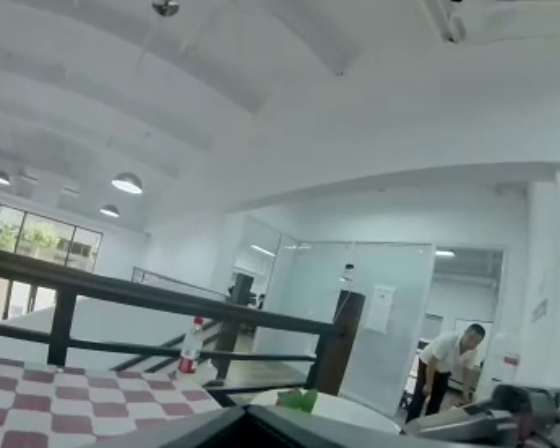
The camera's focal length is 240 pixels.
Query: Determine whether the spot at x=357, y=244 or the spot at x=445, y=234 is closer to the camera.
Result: The spot at x=445, y=234
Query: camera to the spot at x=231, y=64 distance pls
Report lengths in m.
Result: About 3.21 m
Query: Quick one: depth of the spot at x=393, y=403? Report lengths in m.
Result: About 2.73 m
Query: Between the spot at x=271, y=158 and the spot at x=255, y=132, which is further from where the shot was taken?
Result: The spot at x=255, y=132
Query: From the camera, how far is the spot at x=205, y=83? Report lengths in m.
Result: About 3.37 m
